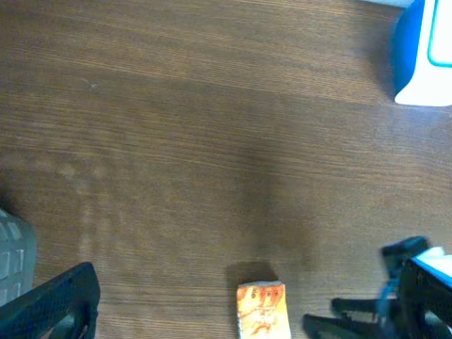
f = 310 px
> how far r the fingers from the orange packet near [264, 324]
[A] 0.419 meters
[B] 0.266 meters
[B]
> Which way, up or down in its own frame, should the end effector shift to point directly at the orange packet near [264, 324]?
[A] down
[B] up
[A]
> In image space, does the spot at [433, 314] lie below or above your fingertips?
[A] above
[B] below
[B]
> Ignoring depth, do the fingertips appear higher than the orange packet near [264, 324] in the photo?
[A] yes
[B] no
[A]
